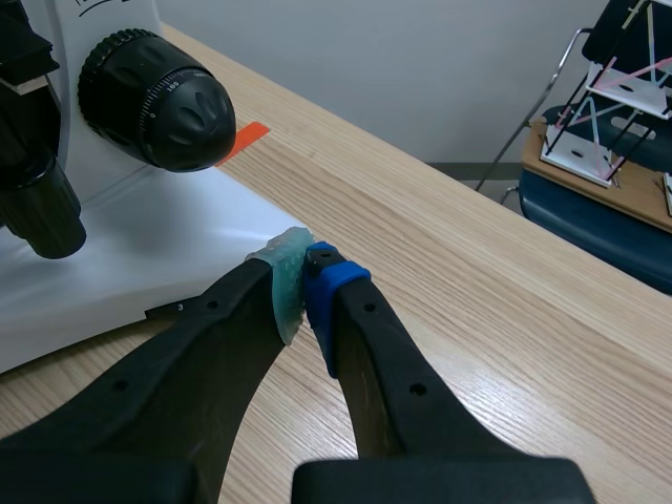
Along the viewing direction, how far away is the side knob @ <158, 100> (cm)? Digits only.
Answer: 17.0
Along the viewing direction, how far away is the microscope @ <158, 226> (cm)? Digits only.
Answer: 23.4
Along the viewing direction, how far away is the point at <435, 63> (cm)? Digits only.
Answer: 113.0
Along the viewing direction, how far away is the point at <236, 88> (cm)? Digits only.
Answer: 42.3
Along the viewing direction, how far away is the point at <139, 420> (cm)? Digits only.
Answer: 6.0
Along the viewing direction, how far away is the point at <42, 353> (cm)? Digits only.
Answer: 22.1
